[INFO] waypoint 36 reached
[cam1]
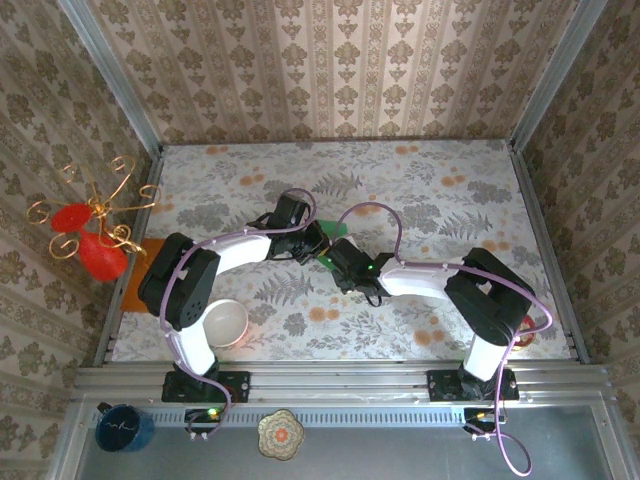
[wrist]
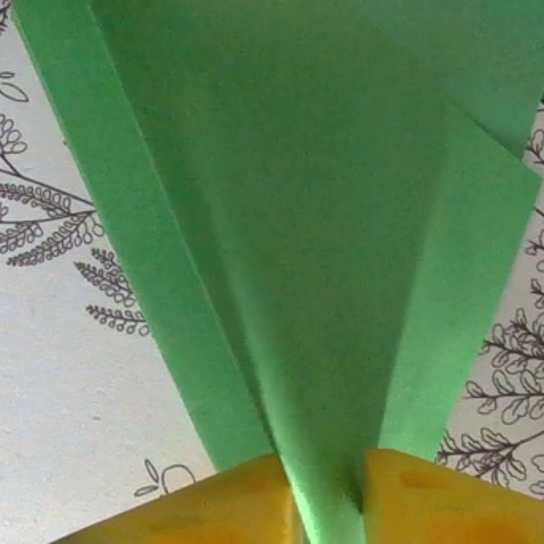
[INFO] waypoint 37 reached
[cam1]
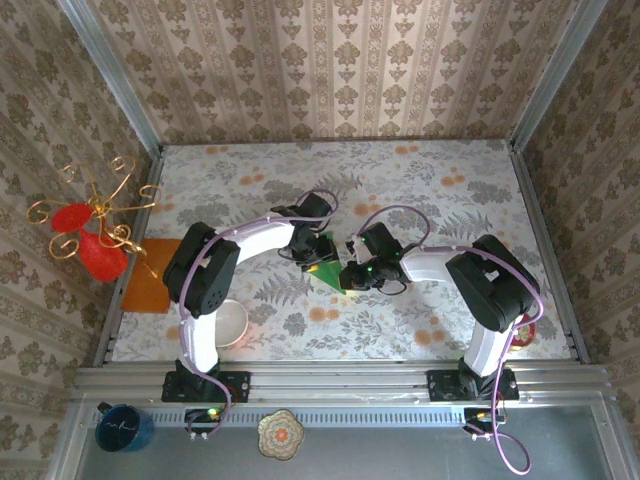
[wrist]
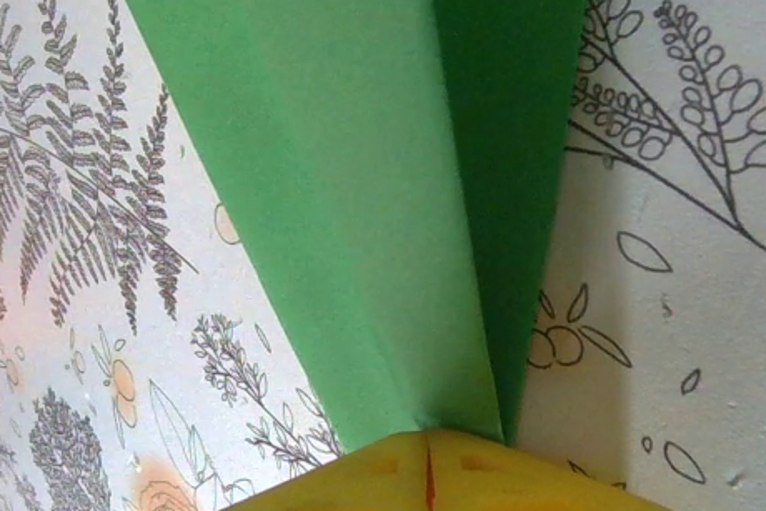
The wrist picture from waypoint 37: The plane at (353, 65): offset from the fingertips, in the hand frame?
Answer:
1 cm left, 5 cm up, 1 cm forward
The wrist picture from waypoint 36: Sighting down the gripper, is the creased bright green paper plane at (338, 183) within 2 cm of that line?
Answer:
no
